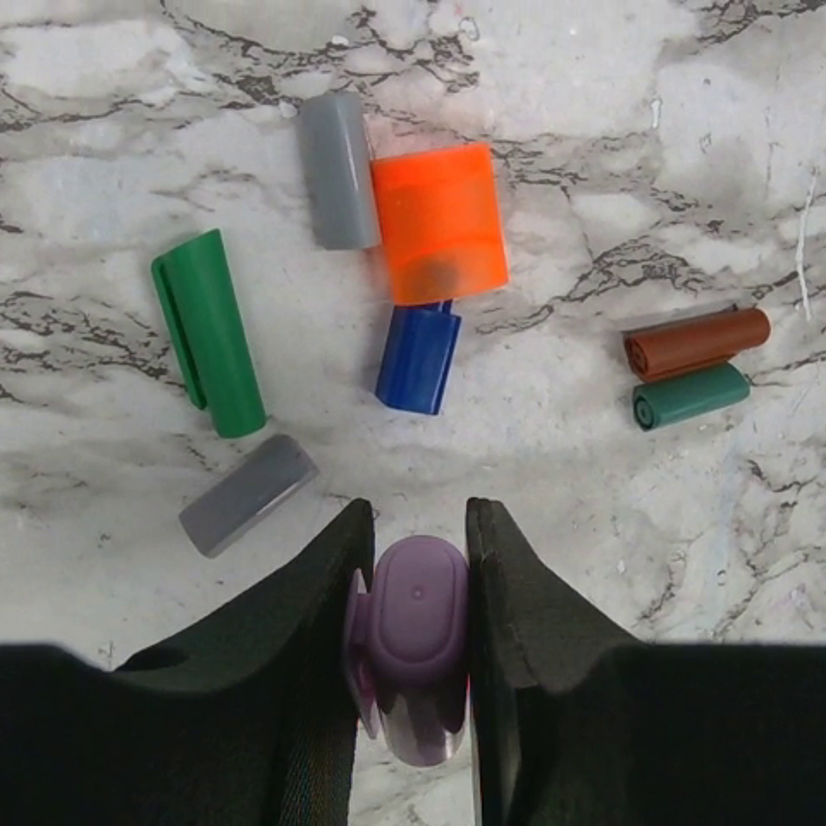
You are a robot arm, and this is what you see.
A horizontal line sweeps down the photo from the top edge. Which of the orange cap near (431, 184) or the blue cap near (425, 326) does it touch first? the orange cap
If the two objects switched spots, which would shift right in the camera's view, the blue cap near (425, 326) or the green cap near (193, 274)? the green cap
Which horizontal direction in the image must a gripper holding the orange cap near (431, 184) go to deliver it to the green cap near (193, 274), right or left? left
